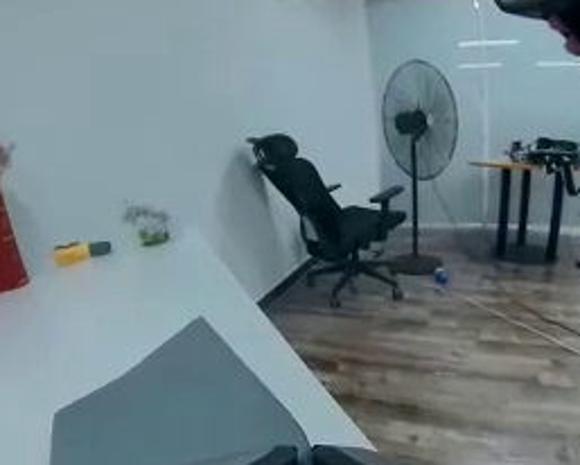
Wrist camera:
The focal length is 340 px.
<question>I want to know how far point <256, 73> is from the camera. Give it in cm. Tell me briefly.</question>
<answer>Roughly 205 cm from the viewpoint.</answer>
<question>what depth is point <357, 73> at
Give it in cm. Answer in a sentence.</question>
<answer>The depth is 357 cm.</answer>
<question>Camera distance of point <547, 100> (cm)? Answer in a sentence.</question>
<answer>I'd estimate 276 cm.</answer>
